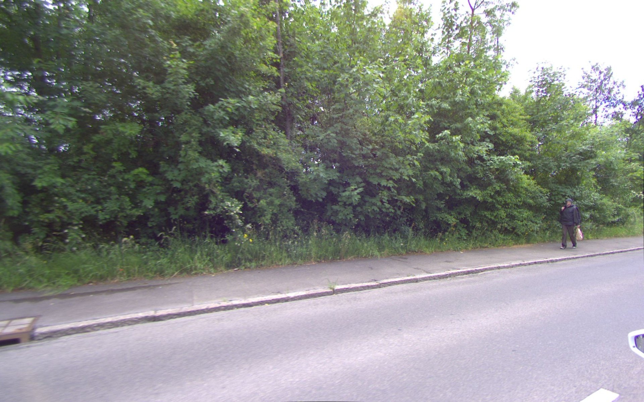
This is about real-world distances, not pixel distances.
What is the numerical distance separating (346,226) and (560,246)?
8.03 meters

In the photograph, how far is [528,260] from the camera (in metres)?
8.87

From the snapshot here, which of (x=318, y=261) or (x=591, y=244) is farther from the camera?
(x=591, y=244)

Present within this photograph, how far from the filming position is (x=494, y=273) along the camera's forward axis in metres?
7.29

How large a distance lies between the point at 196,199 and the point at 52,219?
2.33 metres

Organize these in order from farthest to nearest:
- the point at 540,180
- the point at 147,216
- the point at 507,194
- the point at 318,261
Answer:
the point at 540,180
the point at 507,194
the point at 318,261
the point at 147,216

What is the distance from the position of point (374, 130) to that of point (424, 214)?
3.34 metres

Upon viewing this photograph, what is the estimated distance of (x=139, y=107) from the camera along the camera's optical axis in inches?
258

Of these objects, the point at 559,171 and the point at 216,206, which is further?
the point at 559,171

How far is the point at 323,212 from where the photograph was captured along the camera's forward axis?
8.92 meters

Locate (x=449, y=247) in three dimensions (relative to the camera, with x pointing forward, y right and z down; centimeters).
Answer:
(995, 378, 128)

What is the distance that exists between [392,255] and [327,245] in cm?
170

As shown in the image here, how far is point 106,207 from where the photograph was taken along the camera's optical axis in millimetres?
5778

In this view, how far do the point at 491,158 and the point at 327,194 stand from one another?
546 centimetres

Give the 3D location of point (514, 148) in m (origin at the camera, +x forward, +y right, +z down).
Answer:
(11.74, 6.76, -1.87)

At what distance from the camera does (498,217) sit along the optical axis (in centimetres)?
1148

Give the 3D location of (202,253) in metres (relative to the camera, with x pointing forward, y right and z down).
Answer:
(6.74, -2.49, 0.98)

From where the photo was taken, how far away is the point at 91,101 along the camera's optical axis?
6.07 meters

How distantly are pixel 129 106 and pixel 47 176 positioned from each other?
1814mm

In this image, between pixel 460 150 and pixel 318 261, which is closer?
pixel 318 261

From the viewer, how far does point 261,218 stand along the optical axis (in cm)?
714

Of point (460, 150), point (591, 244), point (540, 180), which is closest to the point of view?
point (460, 150)

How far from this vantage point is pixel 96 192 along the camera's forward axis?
595 cm
